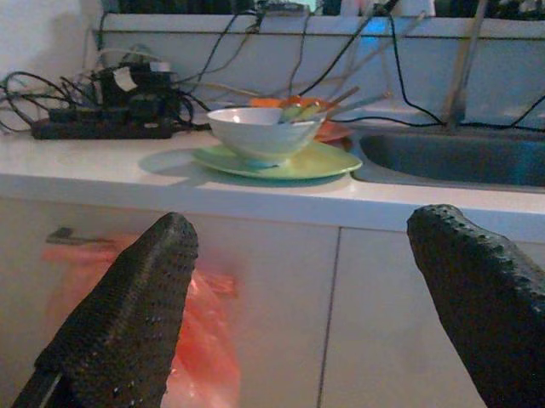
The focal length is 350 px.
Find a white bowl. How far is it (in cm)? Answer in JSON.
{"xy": [250, 131], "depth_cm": 42.1}
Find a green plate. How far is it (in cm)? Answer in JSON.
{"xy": [320, 161], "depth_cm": 50.2}
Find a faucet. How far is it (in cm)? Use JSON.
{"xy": [458, 97], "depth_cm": 76.4}
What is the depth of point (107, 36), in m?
0.881
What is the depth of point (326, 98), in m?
0.854
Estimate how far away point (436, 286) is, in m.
0.086
